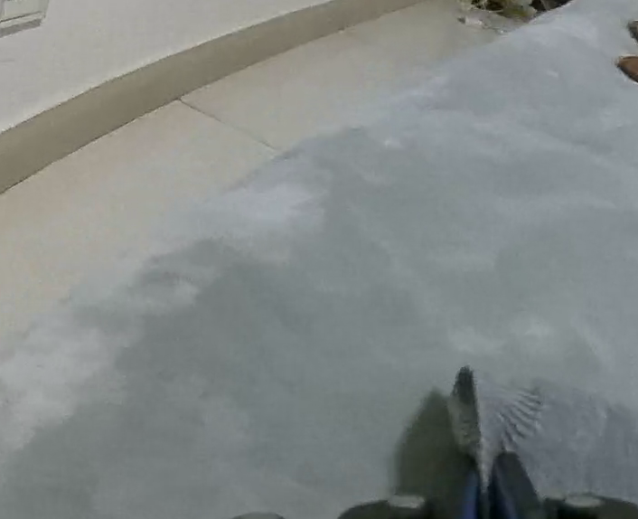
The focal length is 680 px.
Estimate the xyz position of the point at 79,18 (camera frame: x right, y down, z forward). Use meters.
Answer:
(-0.366, -0.348, 0.906)

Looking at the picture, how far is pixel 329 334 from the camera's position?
19.9 centimetres

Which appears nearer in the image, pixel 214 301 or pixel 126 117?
pixel 214 301

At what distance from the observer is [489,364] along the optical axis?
8.10 inches

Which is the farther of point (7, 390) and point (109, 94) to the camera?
point (109, 94)

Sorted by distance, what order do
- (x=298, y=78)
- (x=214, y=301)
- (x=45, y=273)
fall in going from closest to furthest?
(x=214, y=301) → (x=45, y=273) → (x=298, y=78)

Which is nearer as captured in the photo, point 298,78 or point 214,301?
point 214,301

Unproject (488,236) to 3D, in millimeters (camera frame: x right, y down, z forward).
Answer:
(66, -9, 258)

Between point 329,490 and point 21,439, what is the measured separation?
0.258 feet

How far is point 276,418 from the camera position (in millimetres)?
174

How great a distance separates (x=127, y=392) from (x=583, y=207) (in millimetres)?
228

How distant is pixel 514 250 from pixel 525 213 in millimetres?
31

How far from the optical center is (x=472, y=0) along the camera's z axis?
6.737 feet

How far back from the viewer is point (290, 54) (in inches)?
56.74

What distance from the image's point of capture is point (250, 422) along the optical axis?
6.74 inches

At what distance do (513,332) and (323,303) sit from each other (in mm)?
66

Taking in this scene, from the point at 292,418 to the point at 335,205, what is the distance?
3.64 inches

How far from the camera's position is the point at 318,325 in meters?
0.201

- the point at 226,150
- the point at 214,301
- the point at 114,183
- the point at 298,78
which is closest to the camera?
the point at 214,301

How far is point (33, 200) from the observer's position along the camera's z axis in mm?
935

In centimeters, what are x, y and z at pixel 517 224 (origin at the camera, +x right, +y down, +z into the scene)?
(8.1, -1.5, 27.0)

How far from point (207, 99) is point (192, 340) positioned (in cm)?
110.9

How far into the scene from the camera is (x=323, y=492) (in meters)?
0.163
